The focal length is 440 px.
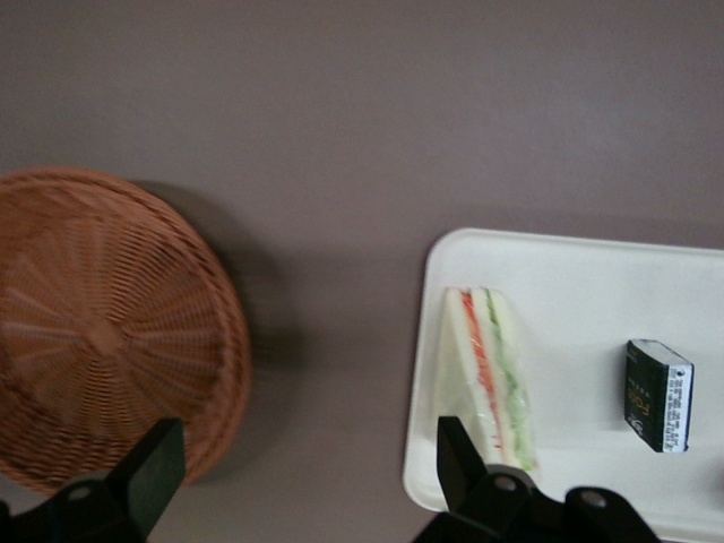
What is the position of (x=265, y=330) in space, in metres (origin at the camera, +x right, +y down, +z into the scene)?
(-0.091, 0.049, 0.400)

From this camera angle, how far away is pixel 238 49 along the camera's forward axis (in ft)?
1.162

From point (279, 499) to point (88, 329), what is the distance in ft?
0.800

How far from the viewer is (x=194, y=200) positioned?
1.250 feet

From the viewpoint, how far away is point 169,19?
35.4cm

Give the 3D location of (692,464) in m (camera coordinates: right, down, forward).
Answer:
(0.293, 0.167, 0.390)

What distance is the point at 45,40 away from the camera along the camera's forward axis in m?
0.366

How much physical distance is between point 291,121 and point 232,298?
152mm

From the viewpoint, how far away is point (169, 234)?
1.088ft

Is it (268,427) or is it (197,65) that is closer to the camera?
(197,65)

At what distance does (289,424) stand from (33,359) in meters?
0.248

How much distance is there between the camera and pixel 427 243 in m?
0.373

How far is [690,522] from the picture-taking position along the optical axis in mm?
401

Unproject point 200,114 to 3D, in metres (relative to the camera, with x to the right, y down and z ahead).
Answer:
(-0.138, -0.136, 0.367)

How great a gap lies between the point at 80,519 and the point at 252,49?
0.354 m

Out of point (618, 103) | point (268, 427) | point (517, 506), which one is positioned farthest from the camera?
point (268, 427)

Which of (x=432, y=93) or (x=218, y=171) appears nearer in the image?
(x=432, y=93)

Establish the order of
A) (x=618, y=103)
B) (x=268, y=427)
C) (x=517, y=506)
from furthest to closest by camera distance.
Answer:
1. (x=268, y=427)
2. (x=618, y=103)
3. (x=517, y=506)

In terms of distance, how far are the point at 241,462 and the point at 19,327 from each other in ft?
0.793

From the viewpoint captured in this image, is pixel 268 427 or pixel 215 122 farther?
pixel 268 427

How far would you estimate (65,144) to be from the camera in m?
0.381

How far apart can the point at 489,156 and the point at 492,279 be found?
0.102 meters

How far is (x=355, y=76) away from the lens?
35.1 centimetres
